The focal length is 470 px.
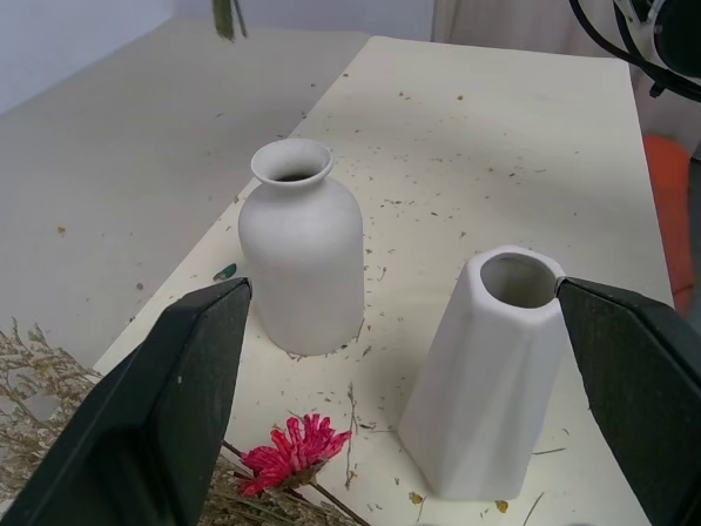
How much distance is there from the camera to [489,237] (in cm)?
39.3

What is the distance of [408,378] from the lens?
30.2cm

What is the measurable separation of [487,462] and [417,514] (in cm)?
5.6

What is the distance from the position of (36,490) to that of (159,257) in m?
0.364

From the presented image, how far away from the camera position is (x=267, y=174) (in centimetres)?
24.9

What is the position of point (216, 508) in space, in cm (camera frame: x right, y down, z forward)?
(-5.9, 10.9, 20.4)

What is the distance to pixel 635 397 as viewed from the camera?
0.075 m

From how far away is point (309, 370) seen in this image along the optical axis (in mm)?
309

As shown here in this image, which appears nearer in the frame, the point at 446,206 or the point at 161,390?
the point at 161,390

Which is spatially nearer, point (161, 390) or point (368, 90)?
point (161, 390)

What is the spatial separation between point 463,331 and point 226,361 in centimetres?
11.7

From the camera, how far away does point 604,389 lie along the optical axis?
85 mm

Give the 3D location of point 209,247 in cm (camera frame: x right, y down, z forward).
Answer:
(-12.0, -1.4, 39.7)

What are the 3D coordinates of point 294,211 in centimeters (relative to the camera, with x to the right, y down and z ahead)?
(-3.0, -2.7, 24.6)

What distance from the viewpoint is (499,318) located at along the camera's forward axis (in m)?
0.167

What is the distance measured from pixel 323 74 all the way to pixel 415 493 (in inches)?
22.06

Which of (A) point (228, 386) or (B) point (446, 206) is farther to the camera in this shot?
(B) point (446, 206)

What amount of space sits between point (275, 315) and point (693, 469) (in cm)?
25.0

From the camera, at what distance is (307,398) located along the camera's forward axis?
0.295 meters

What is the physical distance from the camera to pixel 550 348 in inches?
6.73

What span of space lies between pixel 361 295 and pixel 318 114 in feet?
1.074

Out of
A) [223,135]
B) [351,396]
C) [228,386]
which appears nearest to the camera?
[228,386]

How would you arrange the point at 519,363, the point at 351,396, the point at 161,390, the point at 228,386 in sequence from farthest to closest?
the point at 351,396 → the point at 519,363 → the point at 228,386 → the point at 161,390
